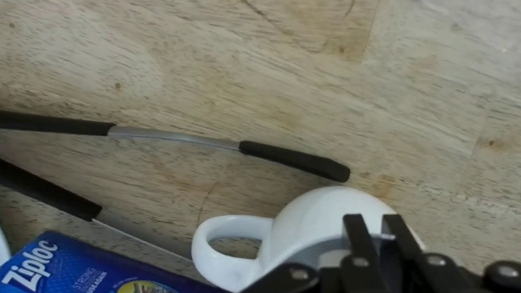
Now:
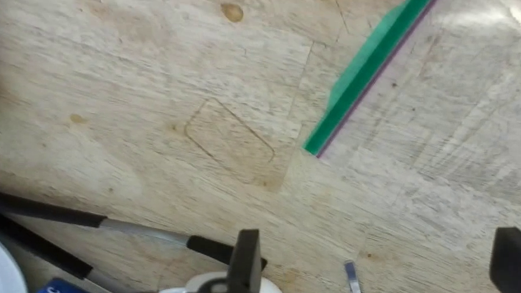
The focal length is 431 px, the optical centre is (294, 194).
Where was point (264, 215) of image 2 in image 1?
[343, 99]
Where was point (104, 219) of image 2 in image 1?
[113, 126]
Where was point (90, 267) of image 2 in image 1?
[98, 207]
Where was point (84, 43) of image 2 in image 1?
out of view
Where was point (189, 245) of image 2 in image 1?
[241, 150]
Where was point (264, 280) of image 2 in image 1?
[353, 191]
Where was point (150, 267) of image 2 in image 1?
[183, 200]
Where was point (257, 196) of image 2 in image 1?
[331, 71]
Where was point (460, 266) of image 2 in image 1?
out of view
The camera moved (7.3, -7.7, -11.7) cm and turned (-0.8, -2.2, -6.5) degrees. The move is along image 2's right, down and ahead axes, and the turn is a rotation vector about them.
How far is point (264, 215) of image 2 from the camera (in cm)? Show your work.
Match in image 1: (343, 99)
Lens distortion: small
With the camera's turn undone = (343, 99) rotated by (0.8, 2.2, 6.5) degrees = (371, 99)
Parallax in y = 99 - 215 = -116 px
Pixels from centre = 99 - 194 = -95 px
Depth = (focal length * move down - pixels from centre * move ahead) / parallax = (431 * (-7.7) - (-95) * (-11.7)) / (-116) = (-3318.7 - 1111.5) / (-116) = -4430.2 / (-116) = 38.2 cm
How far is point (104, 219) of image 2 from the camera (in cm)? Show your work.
Match in image 1: (113, 126)
Lens distortion: small
With the camera's turn undone = (113, 126) rotated by (0.8, 2.2, 6.5) degrees = (141, 102)
Parallax in y = 102 - 219 = -117 px
Pixels from centre = 102 - 194 = -92 px
Depth = (focal length * move down - pixels from centre * move ahead) / parallax = (431 * (-7.7) - (-92) * (-11.7)) / (-117) = (-3318.7 - 1076.4) / (-117) = -4395.1 / (-117) = 37.6 cm
